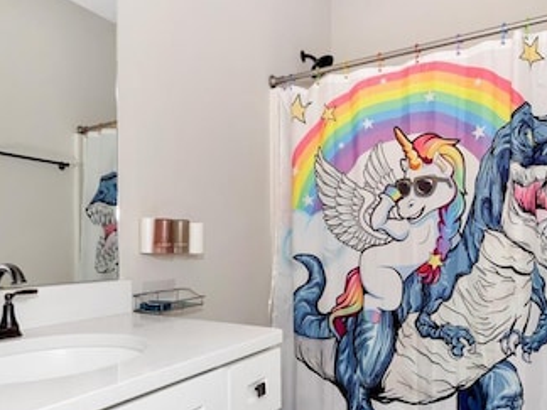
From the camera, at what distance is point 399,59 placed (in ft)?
7.83

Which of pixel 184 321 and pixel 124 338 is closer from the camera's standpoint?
pixel 124 338

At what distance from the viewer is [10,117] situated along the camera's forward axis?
1.16 m

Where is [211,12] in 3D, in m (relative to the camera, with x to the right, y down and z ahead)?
(-0.24, -0.70, 1.81)

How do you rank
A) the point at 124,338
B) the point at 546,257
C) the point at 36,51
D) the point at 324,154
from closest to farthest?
the point at 124,338, the point at 36,51, the point at 546,257, the point at 324,154

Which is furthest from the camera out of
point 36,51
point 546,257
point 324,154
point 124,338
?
point 324,154

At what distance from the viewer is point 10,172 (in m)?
1.15

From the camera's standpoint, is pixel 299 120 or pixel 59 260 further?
pixel 299 120

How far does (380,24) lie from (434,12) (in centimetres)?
26

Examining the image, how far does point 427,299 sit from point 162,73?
121 centimetres

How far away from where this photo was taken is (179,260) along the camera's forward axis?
1584 mm

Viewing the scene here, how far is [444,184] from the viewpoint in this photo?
5.77ft

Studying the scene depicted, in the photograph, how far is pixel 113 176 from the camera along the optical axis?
1.36m

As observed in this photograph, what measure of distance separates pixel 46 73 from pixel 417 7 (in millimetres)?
1927

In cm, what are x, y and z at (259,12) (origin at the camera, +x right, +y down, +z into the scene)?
(-7, -81, 210)

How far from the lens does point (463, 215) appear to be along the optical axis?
172cm

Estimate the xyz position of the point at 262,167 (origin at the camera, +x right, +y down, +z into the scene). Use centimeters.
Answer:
(-6, -15, 209)

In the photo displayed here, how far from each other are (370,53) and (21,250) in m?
2.07

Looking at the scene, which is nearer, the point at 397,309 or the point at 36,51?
the point at 36,51

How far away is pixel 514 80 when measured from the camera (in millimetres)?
1719

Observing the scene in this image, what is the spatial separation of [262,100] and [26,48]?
1.07 meters

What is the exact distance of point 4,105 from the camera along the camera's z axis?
1.14 meters

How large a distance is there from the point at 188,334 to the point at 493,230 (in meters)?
1.13
